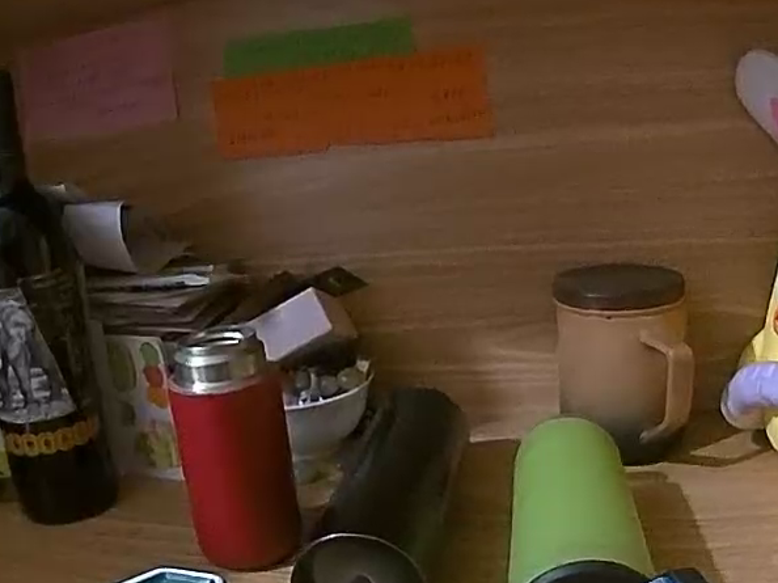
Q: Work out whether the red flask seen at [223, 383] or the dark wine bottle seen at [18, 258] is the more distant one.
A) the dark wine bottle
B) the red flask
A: A
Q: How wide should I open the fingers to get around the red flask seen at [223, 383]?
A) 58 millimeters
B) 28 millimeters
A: A
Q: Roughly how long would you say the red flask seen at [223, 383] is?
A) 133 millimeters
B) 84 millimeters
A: A
